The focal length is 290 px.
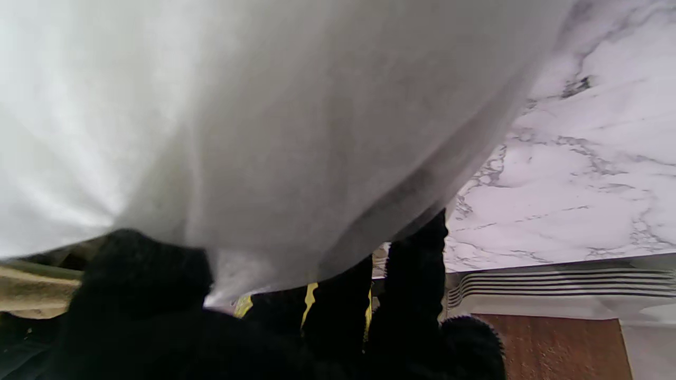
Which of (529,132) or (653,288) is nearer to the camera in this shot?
(529,132)

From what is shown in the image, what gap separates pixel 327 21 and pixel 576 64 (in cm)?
11.6

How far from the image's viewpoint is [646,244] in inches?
10.61

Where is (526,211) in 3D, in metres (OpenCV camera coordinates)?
(0.167, 0.008, 0.246)

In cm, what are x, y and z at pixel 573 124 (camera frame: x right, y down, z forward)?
(13.4, -4.3, 15.8)

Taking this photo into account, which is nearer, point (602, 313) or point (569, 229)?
point (569, 229)

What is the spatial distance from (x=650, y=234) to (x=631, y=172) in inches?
4.76

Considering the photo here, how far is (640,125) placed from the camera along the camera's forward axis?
0.153 m

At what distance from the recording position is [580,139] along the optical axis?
167mm

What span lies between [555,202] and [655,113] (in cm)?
9.7

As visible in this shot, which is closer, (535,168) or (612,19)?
(612,19)

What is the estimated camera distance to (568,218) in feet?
0.814

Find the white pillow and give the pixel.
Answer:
[263,132]

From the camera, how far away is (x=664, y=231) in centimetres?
24.6

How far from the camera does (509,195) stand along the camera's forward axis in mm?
228

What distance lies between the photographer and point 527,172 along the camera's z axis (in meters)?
0.201

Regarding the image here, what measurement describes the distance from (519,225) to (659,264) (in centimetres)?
19.2

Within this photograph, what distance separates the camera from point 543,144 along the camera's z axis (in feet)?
0.572
